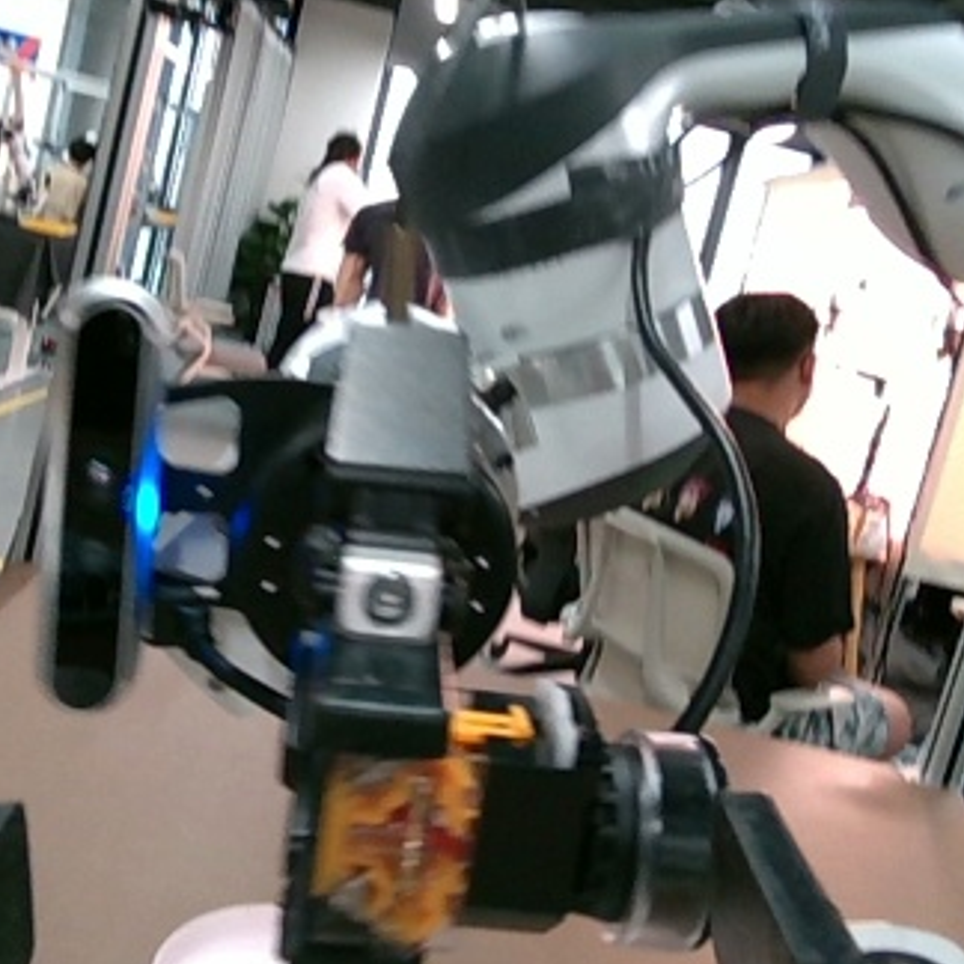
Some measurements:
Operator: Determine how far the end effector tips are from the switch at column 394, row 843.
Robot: 0.020 metres
